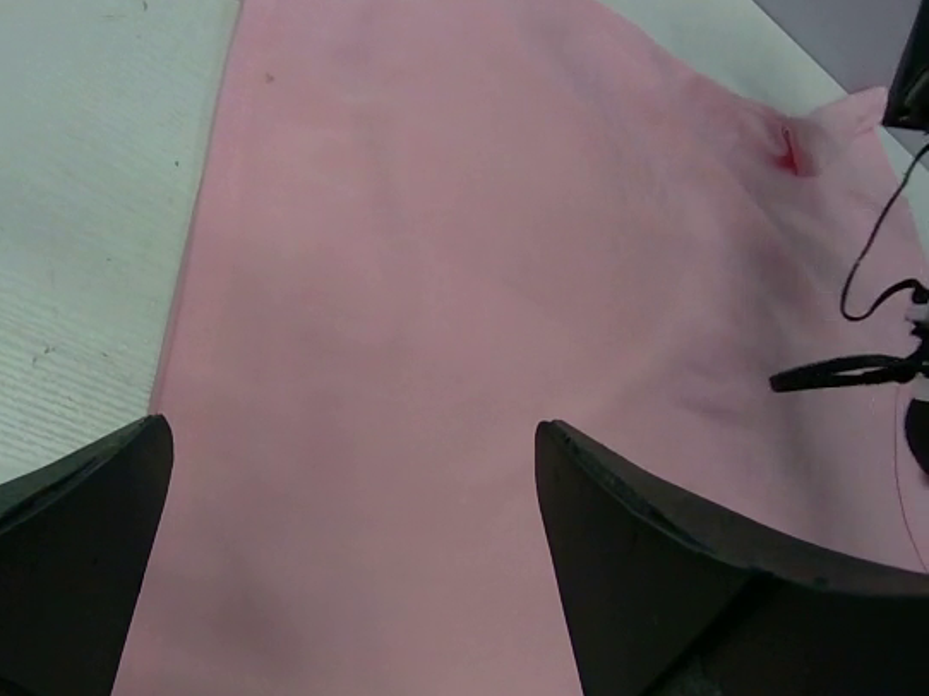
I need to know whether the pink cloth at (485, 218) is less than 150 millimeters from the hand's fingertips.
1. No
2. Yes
1.
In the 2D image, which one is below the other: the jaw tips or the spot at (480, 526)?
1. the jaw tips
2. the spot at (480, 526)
2.
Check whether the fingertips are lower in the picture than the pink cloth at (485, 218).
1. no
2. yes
2.
